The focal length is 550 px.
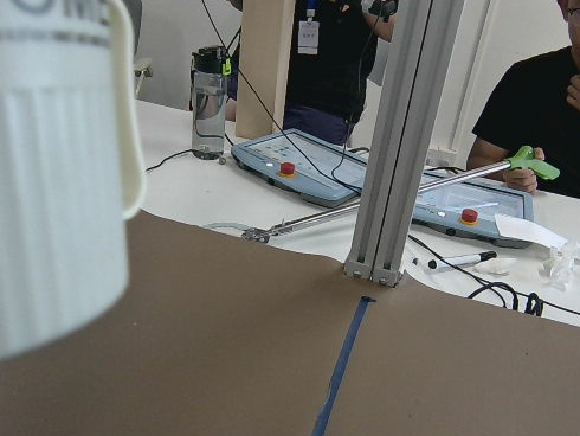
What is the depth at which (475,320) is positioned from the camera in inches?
24.53

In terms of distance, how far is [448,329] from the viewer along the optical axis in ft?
1.978

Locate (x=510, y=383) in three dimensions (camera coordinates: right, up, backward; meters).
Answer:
(0.223, -0.167, -0.539)

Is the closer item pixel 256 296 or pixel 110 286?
pixel 110 286

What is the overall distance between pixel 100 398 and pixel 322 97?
3.966 ft

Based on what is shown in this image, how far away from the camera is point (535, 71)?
138.2cm

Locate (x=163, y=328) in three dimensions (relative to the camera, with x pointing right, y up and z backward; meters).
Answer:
(-0.127, -0.112, -0.560)

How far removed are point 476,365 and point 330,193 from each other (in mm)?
540

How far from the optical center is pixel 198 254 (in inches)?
26.91

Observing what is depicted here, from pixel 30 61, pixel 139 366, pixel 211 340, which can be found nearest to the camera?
pixel 30 61

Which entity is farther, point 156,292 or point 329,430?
point 156,292

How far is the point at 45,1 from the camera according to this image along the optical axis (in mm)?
131

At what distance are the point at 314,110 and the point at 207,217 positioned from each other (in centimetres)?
67.3

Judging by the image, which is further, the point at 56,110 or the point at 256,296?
the point at 256,296

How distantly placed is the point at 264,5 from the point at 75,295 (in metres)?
1.144

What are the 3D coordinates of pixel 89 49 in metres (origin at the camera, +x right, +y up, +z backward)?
(-0.051, 0.043, -0.144)

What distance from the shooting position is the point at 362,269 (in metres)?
0.655

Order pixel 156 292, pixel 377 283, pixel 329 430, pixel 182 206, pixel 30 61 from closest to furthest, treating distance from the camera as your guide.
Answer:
pixel 30 61
pixel 329 430
pixel 156 292
pixel 377 283
pixel 182 206

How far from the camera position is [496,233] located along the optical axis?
0.968 metres

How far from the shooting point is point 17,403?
1.523ft

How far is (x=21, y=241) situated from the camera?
0.137m

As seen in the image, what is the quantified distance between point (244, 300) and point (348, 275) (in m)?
0.136

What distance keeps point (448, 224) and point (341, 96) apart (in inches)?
26.94
